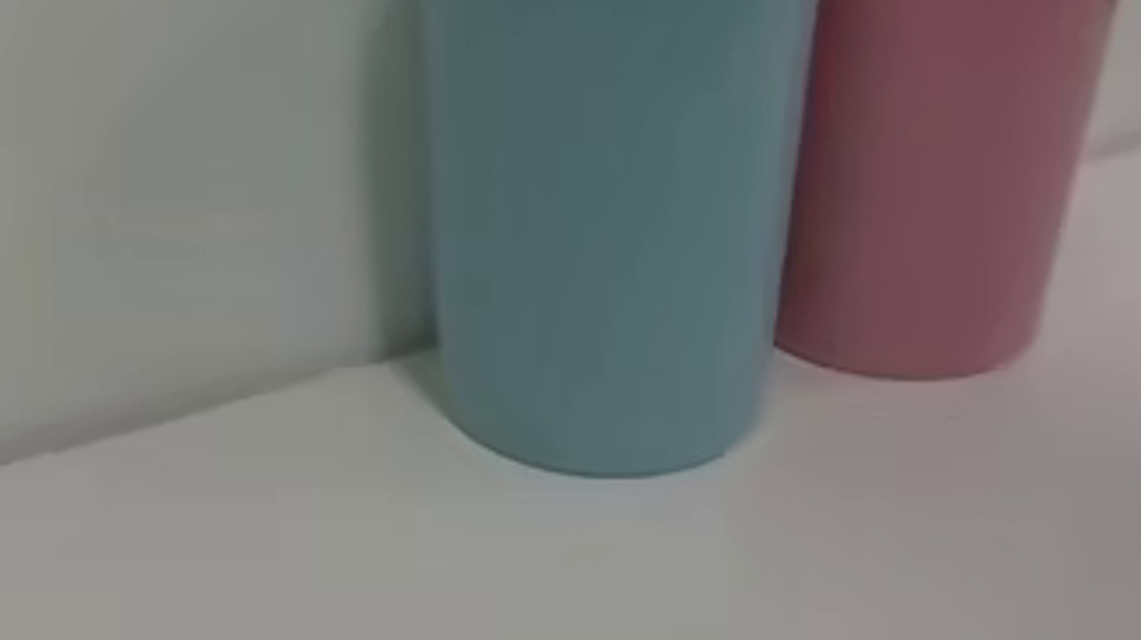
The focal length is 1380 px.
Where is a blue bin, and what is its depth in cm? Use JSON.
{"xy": [610, 106], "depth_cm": 50.5}
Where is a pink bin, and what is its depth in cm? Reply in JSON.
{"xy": [960, 12], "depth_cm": 55.3}
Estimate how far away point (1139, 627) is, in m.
0.492
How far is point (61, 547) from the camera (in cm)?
56.4
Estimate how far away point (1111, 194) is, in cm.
81.8
